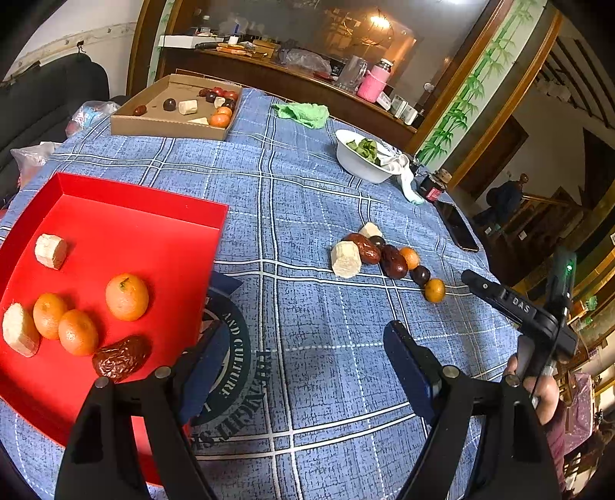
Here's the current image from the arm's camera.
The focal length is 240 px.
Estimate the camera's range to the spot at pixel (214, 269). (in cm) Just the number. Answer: 20.4
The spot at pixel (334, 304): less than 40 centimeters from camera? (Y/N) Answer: Y
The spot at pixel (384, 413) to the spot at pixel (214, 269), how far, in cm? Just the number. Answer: 20.5
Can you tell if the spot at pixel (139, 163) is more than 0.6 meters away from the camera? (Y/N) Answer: N
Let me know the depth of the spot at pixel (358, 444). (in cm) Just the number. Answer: 14.8
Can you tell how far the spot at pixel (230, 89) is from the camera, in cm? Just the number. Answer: 44.0
